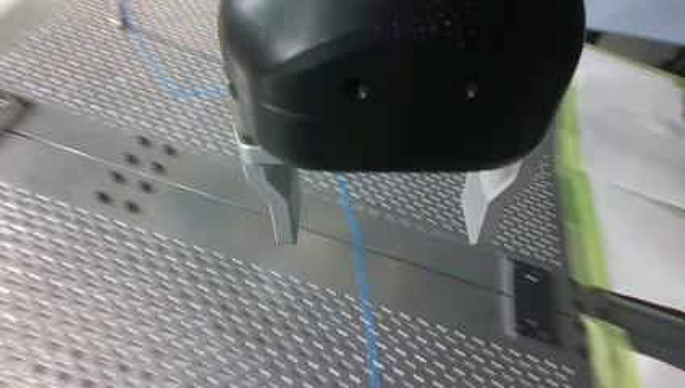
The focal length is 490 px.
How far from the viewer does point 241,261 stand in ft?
1.65

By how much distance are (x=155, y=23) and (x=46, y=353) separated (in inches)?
19.33

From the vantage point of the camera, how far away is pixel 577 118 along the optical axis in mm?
835

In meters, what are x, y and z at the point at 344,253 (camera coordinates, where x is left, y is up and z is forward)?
(0.004, -0.048, 0.540)

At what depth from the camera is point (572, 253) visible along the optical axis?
0.63 metres

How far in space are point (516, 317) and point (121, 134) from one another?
1.603ft

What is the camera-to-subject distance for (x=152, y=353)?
426mm

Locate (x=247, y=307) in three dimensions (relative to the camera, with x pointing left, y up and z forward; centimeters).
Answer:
(9.6, -9.5, 47.2)

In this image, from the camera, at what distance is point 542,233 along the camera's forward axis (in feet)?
2.09

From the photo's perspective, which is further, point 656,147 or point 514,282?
point 656,147

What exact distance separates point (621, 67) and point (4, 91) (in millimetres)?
1063

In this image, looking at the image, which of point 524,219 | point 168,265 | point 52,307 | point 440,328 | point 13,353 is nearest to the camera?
point 13,353

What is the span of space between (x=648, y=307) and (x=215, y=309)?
0.52m

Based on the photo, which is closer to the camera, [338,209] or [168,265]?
[168,265]

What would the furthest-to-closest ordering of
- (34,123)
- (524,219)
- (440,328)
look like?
(524,219) > (34,123) > (440,328)

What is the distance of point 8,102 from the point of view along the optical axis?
0.55 meters

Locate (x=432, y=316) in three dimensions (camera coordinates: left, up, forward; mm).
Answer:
(-88, -112, 517)

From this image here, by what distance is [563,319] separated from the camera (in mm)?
556

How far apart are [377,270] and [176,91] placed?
34.7 centimetres

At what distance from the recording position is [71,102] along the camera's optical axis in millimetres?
576

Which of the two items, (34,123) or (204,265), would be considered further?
(34,123)

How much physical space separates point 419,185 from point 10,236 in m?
0.45

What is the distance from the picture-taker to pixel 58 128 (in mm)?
548
